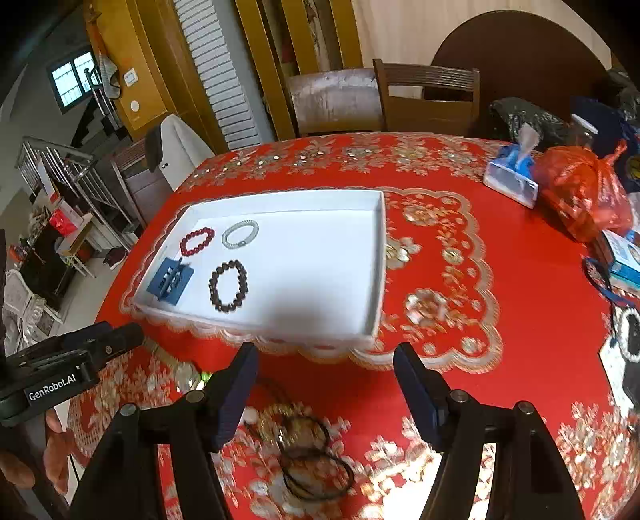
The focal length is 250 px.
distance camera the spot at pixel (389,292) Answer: About 26.1 centimeters
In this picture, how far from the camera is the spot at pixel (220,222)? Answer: About 38.8 centimeters
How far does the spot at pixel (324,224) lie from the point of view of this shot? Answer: About 33.6 centimeters
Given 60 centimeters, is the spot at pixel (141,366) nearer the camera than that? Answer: Yes
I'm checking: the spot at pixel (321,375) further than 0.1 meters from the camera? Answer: Yes
